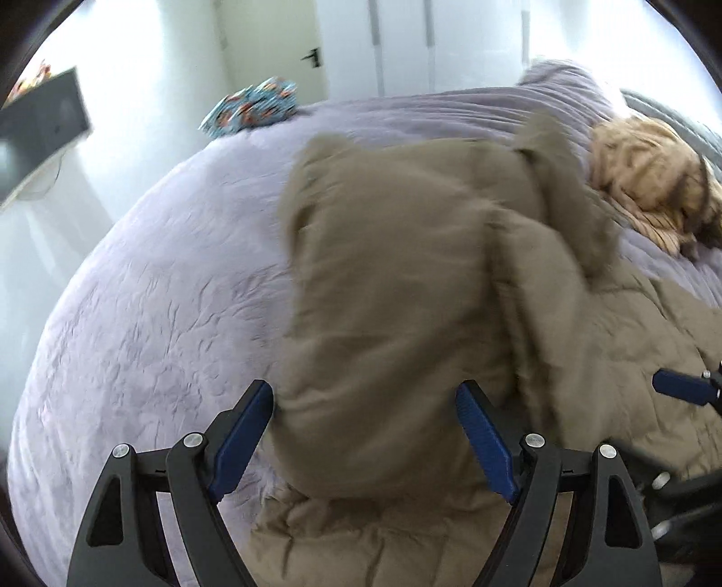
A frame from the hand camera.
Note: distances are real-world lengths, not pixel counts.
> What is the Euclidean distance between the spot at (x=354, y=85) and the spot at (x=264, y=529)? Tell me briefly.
Estimated: 87.2 inches.
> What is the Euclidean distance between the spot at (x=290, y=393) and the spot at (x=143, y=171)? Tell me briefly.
Estimated: 65.4 inches.
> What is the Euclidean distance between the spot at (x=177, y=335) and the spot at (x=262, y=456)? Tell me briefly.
Estimated: 6.7 inches.
